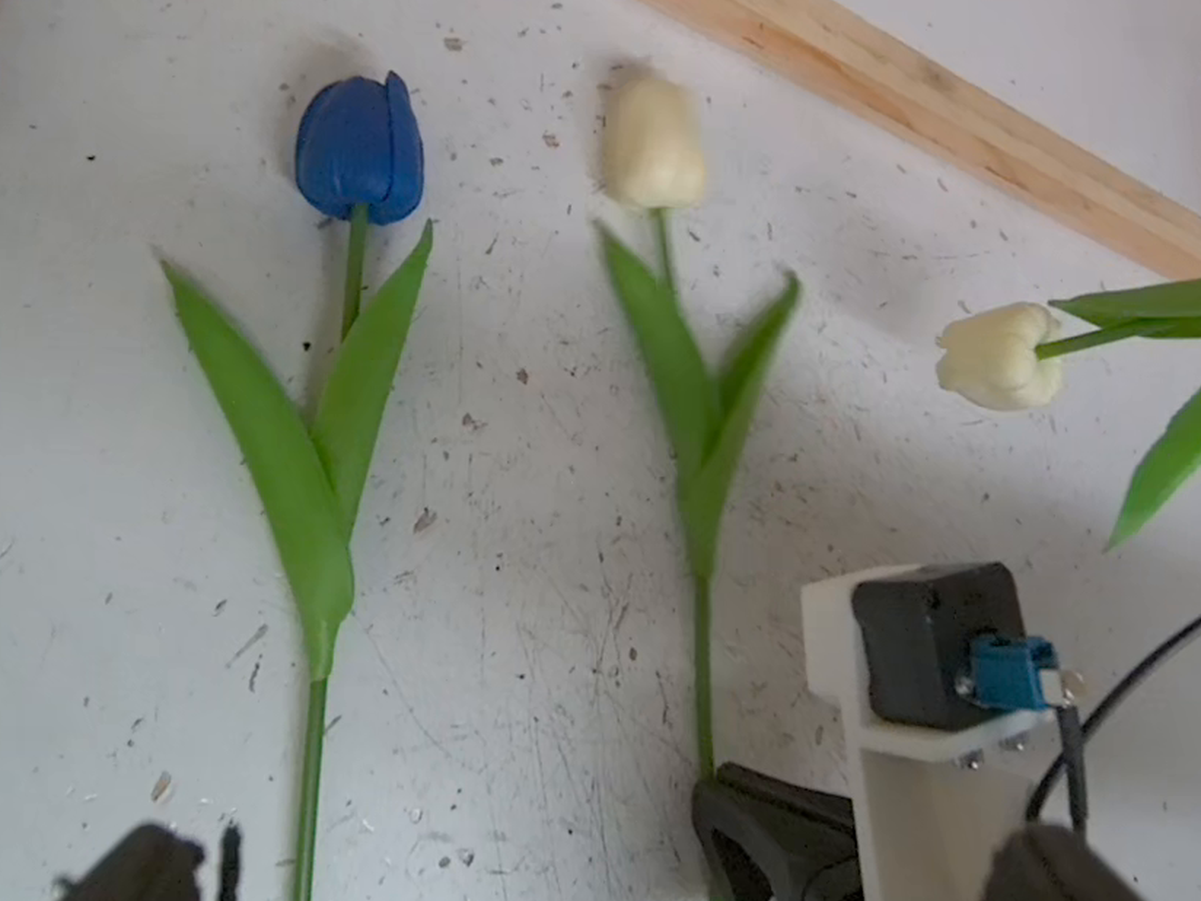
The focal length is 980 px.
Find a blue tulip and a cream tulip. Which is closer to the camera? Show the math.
Blue tulip: at (360, 146), depth: about 28.2 cm
Cream tulip: at (652, 158), depth: about 36.0 cm
Depths: 28.2 < 36.0
Answer: blue tulip
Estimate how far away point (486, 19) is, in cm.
34.3
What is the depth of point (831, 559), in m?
0.375
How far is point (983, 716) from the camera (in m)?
0.231
